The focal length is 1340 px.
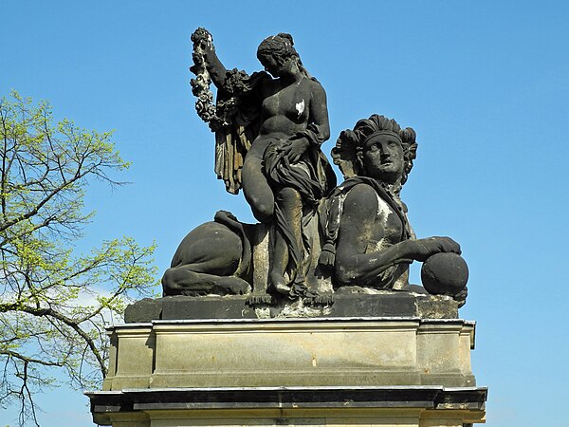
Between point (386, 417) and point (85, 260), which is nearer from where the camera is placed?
point (386, 417)

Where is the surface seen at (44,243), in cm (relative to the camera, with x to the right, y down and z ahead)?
(-453, 56, 2522)

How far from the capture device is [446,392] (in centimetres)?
1366

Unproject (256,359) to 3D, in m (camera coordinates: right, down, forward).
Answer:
(-0.29, 1.53, 14.10)

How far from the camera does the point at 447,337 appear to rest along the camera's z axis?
14.1 m

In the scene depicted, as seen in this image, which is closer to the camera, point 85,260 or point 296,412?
point 296,412

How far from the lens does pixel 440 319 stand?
14.1 metres

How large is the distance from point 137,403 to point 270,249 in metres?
2.30

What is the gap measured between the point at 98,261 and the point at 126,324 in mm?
11181

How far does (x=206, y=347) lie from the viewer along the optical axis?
46.7 feet

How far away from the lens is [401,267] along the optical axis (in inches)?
581

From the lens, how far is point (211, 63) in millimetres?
15930

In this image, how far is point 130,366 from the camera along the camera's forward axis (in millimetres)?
14492

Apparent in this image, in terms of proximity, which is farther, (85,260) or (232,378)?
(85,260)

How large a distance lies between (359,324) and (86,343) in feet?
39.0

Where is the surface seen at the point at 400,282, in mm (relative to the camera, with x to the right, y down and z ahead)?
(1280, 758, 14750)

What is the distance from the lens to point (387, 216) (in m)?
15.0

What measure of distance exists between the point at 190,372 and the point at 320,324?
4.81 feet

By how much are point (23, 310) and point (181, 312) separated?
1089 cm

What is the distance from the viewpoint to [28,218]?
2538cm

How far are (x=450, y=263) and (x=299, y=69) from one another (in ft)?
9.80
